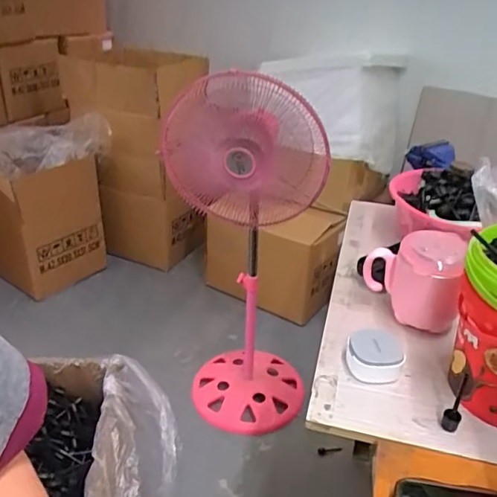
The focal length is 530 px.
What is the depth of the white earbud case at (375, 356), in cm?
53.4
